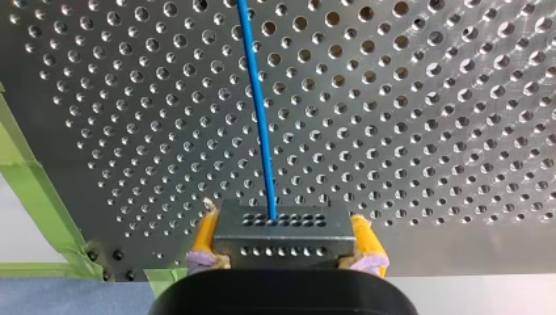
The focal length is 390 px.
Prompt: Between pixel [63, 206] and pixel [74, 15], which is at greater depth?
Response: Pixel [63, 206].

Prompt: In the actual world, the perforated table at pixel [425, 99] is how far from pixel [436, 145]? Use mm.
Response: 37mm.

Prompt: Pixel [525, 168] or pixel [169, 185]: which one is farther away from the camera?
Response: Pixel [169, 185].

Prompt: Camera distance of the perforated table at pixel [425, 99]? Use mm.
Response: 266mm.

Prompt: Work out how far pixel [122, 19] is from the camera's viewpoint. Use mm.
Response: 258mm.

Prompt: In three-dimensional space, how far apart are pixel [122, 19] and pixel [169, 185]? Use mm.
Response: 137mm.

